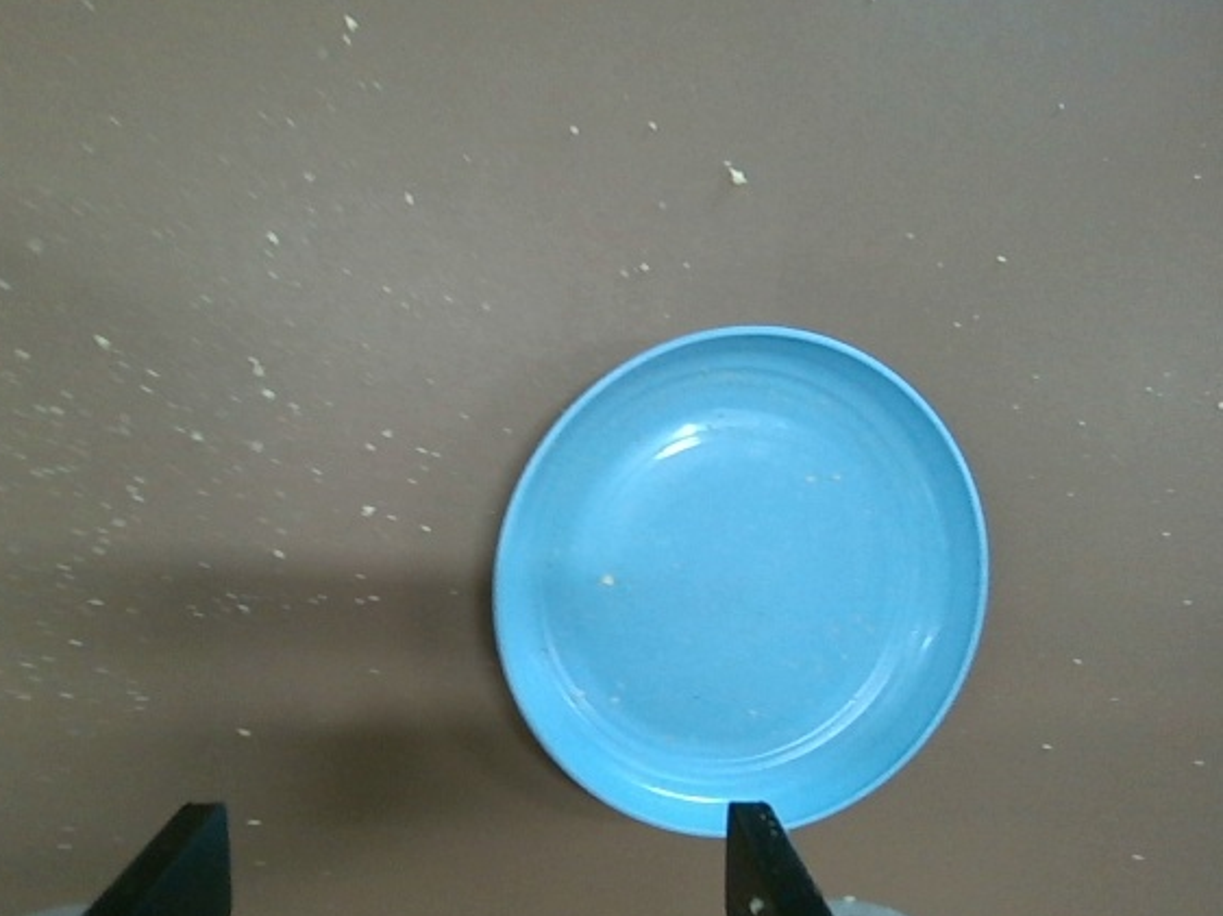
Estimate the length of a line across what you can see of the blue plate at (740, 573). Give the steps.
True size ≈ 19.8 cm
Edges: (495, 580), (986, 580)
Size in the image = 986 − 495 = 491 px
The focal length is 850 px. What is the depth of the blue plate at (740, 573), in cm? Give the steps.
Distance = focal length × true size / size in the image = 850 × 19.8 / 491 = 34.3 cm
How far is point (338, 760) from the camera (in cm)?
32.7
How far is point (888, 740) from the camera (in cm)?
34.2
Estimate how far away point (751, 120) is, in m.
0.331
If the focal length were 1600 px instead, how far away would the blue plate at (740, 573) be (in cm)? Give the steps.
Distance = focal length × true size / size in the image = 1600 × 19.8 / 491 = 64.5 cm
